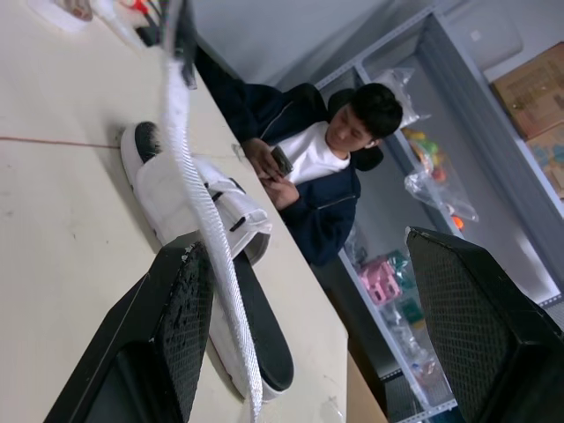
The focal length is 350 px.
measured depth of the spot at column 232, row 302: 3.6 in
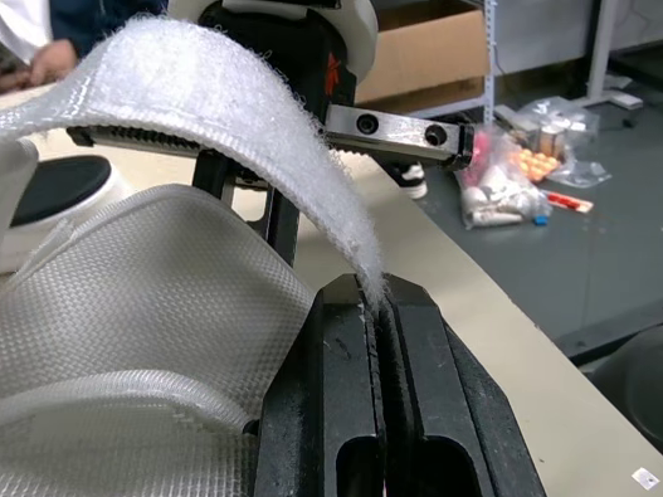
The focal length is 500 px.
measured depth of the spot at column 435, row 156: 5.5 in
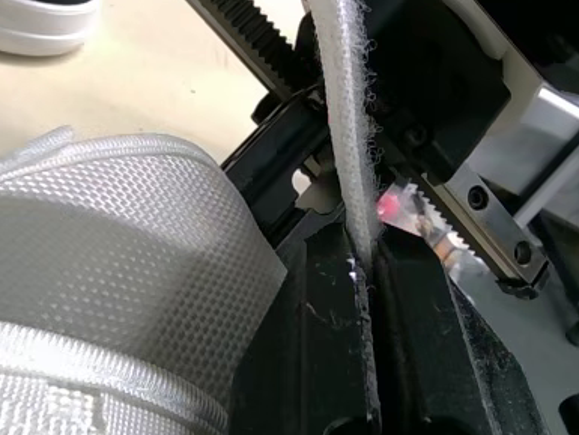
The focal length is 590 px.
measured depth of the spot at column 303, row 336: 2.6 in
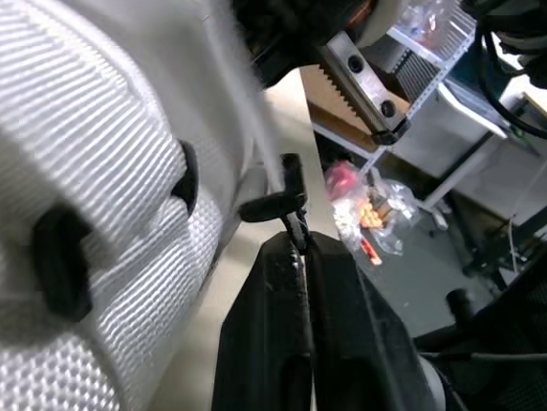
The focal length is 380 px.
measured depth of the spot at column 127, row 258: 2.5 in
